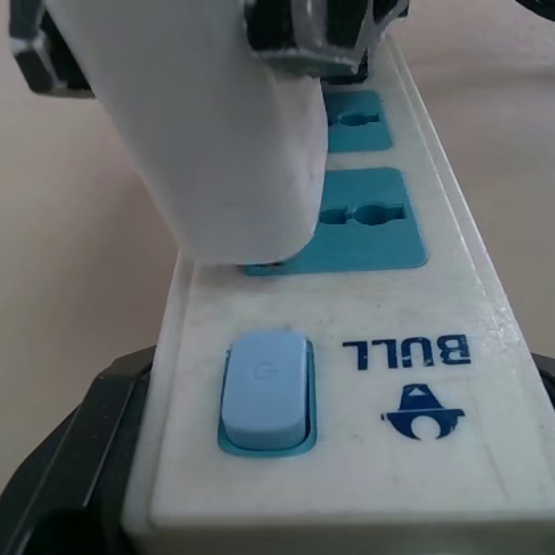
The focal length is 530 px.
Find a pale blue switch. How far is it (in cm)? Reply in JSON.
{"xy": [264, 391], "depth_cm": 6.6}
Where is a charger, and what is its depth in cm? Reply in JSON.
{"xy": [213, 146], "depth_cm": 6.1}
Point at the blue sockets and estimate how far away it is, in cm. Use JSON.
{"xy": [369, 226], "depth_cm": 9.2}
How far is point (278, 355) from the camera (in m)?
0.069
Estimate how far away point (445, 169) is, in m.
0.107
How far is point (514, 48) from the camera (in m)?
0.218
